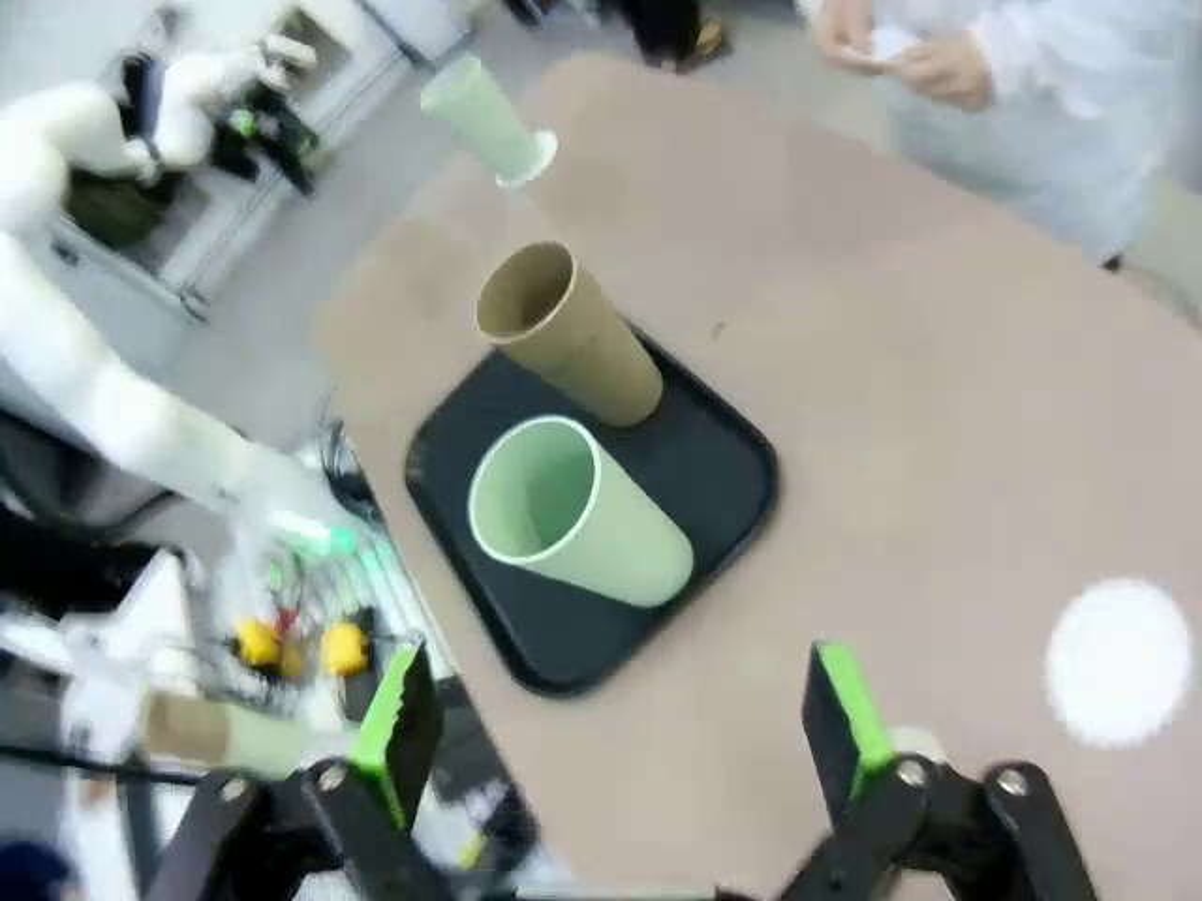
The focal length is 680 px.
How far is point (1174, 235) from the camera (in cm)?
110.1
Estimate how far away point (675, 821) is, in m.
0.414
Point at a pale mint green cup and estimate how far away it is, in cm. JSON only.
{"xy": [556, 511], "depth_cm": 44.6}
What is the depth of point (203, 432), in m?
0.737
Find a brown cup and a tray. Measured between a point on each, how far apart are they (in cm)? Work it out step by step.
Brown cup: pixel (586, 365), depth ≈ 47.5 cm
Tray: pixel (699, 458), depth ≈ 51.7 cm
Difference across the image ≈ 10.7 cm
Depth difference = 51.7 - 47.5 = 4.2 cm
Straight-line distance = √(difference across the image² + depth difference²) = √(10.7² + 4.2²) = 11.5 cm
